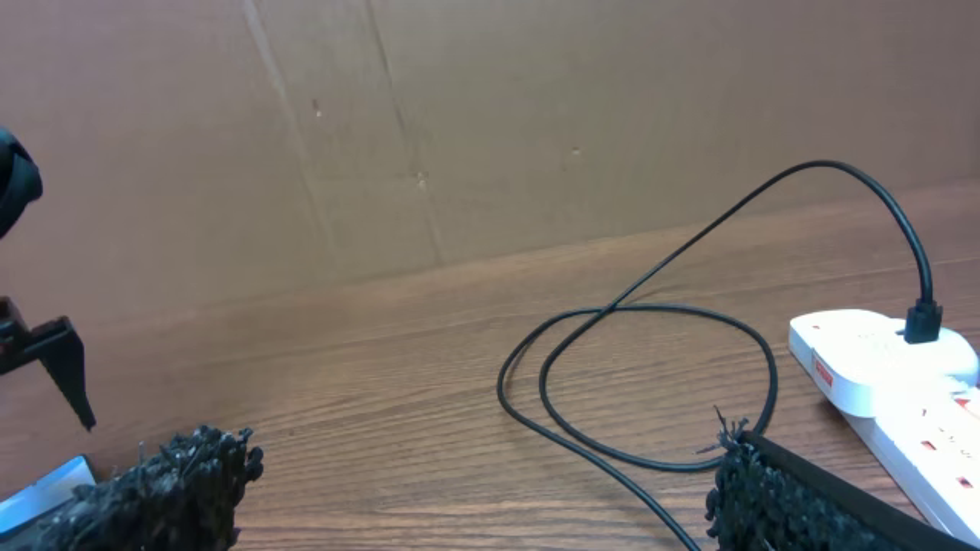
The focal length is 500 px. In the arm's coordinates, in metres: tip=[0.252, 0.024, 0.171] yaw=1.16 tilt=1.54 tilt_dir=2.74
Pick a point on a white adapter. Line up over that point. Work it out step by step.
White adapter: pixel (899, 384)
Spot straight below the gripper: below the image
Offset right in the image ~ 0.188 m
Offset up in the image ~ 0.134 m
Image right, in the arm's axes = (cos(yaw), sin(yaw)) = (cos(1.16), sin(1.16)) = (0.399, 0.917)
Image up, in the arm's axes = (-sin(yaw), cos(yaw)) = (-0.917, 0.399)
Move = offset right * image right + offset up * image up = 0.188 * (0.399, 0.917) + 0.134 * (-0.917, 0.399) = (-0.048, 0.226) m
Goal = tip + move = (0.252, 0.024) + (-0.048, 0.226) = (0.204, 0.250) m
Length of the move = sqrt((-0.048)**2 + 0.226**2) = 0.231 m
Lined up before moving (within 0.02 m)? 0.231 >= 0.02, so no
